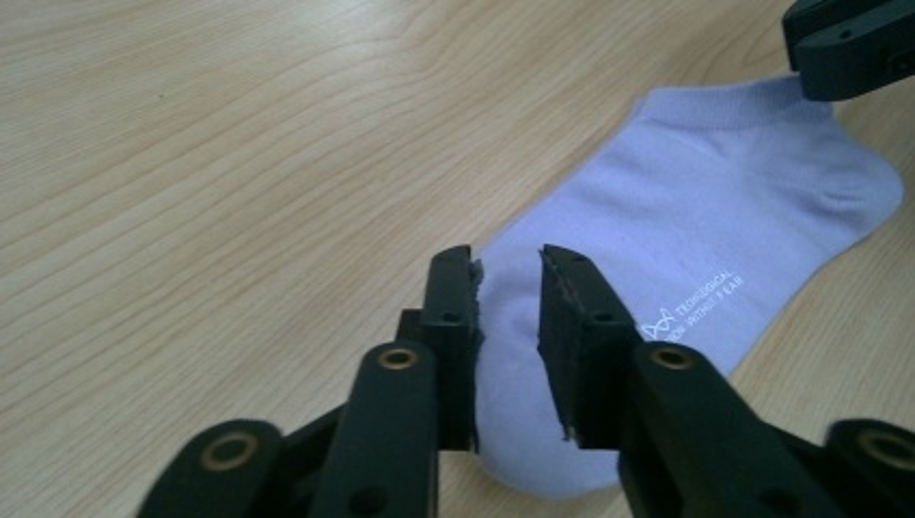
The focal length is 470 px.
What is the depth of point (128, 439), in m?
0.131
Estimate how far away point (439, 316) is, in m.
0.074
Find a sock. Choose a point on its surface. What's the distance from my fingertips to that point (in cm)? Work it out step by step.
Where the fingertips would meet: at (478, 238), depth ≈ 10.8 cm
Sock: at (732, 188), depth ≈ 17.4 cm
Ahead = object depth - fingertip depth = 17.4 - 10.8 = 6.6 cm
Right of the fingertips ≈ 9.8 cm
Down from the fingertips ≈ -2.2 cm
Straight-line distance = √(ahead² + right² + down²) = √(6.6² + 9.8² + (-2.2)²) = 12.0 cm
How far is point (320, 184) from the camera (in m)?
0.175
